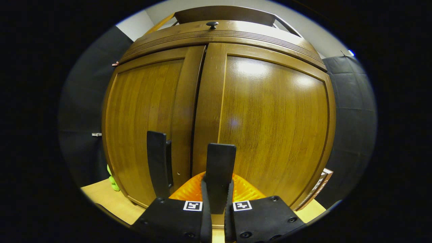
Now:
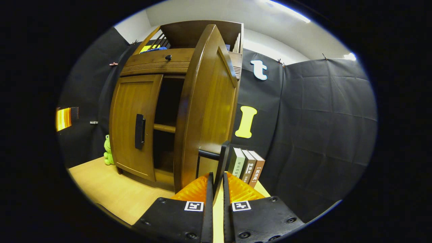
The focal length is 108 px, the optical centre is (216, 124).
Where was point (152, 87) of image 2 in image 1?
[183, 66]
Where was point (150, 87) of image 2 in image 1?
[177, 67]
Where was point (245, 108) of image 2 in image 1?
hidden
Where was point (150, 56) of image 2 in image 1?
[172, 30]
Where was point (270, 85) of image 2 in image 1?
hidden
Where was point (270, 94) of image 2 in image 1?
hidden
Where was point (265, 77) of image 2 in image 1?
hidden
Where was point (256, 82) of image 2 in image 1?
hidden
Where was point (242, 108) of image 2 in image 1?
hidden
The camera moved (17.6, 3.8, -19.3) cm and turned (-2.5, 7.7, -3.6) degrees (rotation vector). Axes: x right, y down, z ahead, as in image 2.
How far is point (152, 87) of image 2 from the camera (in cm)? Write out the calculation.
Match in image 1: (183, 66)
Lens distortion: too large to triangulate
Estimated depth ≈ 33.5 cm
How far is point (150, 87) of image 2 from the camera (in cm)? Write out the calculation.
Match in image 1: (177, 67)
Lens distortion: too large to triangulate
Estimated depth ≈ 33.5 cm
